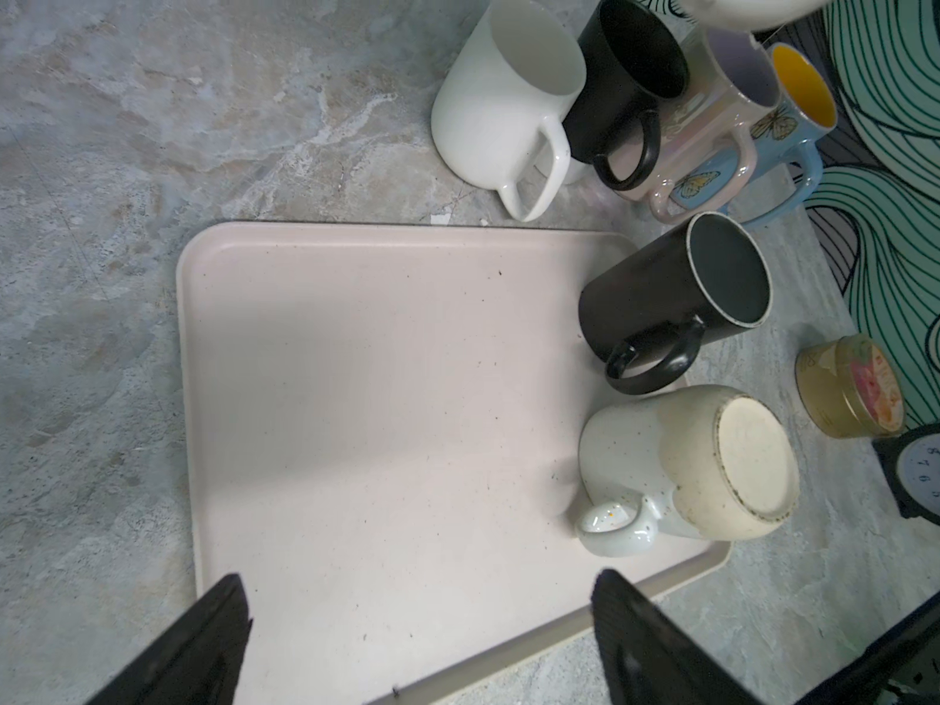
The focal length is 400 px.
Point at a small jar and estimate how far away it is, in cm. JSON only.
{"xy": [847, 383], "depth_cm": 38.5}
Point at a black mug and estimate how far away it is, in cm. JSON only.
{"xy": [687, 292], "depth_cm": 25.0}
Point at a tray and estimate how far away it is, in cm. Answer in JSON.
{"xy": [397, 388], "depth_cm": 26.0}
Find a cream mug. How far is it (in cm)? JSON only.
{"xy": [687, 456], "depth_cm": 22.1}
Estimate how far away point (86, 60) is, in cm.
24.7
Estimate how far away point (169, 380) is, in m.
0.218
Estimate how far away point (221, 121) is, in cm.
26.8
